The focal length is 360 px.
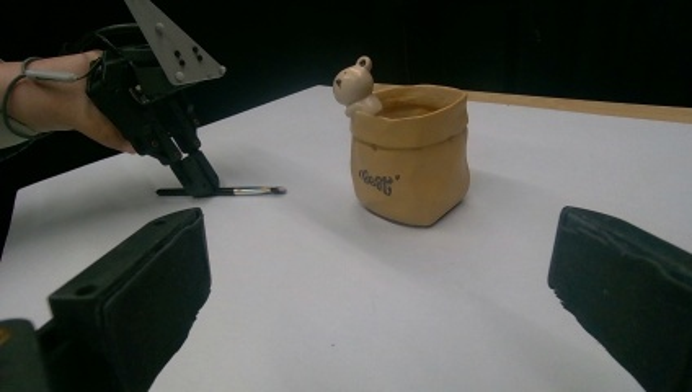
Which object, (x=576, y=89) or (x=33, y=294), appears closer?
(x=33, y=294)

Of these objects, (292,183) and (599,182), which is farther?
(292,183)

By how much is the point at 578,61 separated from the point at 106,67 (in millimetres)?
1641

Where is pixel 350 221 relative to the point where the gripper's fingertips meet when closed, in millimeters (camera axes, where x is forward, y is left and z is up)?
(149, 5, -10)

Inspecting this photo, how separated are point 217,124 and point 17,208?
0.906ft

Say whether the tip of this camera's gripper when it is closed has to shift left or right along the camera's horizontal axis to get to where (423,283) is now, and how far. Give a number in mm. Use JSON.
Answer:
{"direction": "right", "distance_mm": 34}

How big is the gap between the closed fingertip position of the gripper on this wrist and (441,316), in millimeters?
88

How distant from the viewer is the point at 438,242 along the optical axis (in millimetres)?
223

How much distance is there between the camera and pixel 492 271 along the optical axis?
193 millimetres

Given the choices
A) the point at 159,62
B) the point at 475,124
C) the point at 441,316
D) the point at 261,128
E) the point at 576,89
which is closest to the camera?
the point at 441,316

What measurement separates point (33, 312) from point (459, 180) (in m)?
0.295

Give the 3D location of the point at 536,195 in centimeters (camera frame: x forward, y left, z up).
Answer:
(24.8, -13.5, 0.1)

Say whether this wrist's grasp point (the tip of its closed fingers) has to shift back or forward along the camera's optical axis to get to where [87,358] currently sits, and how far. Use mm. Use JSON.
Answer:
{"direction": "back", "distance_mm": 60}

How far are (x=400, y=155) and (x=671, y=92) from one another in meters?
1.850

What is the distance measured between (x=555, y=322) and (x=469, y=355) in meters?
0.044

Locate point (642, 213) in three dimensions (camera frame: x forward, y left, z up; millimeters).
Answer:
(213, -181, -10)

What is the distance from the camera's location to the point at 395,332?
171 mm

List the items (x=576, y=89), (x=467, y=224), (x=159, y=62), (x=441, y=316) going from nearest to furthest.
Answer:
(x=441, y=316), (x=467, y=224), (x=159, y=62), (x=576, y=89)

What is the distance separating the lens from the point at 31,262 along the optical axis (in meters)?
0.292

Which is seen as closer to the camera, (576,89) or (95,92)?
(95,92)

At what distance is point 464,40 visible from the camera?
140.5cm

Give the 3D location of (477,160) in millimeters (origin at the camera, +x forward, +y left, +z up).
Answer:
(308, -116, 32)

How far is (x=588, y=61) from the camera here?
1.392 metres

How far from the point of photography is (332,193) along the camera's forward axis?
30.3cm

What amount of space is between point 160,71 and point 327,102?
0.323 m

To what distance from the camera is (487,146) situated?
328mm

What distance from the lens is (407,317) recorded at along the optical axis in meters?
0.177
